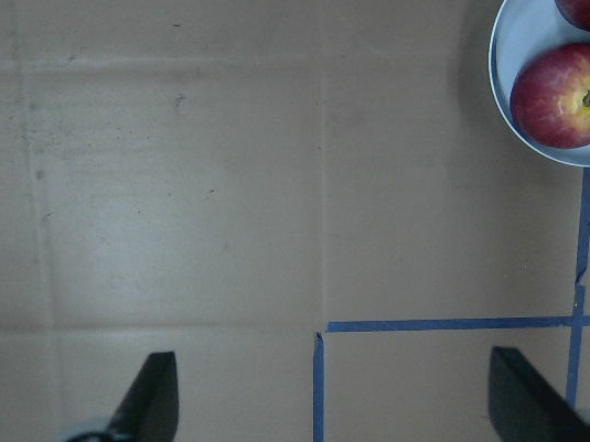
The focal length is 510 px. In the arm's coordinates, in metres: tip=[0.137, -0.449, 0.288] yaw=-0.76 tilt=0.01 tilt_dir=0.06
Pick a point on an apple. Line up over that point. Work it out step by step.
Apple: pixel (570, 95)
Going straight down, the gripper lands at: (305, 214)
Error right in the image ≈ 0.189 m
Error up in the image ≈ 0.094 m
Image right, in the arm's axes = (cos(yaw), sin(yaw)) = (cos(-0.76), sin(-0.76)) = (0.725, -0.689)
Image up, in the arm's axes = (-sin(yaw), cos(yaw)) = (0.689, 0.725)
Move = error right * image right + error up * image up = 0.189 * (0.725, -0.689) + 0.094 * (0.689, 0.725) = (0.202, -0.062) m
Goal = tip + move = (0.137, -0.449) + (0.202, -0.062) = (0.339, -0.511) m
Length of the move = sqrt(0.202^2 + (-0.062)^2) = 0.211 m
Lined up already (within 0.02 m)? 0.211 >= 0.02, so no
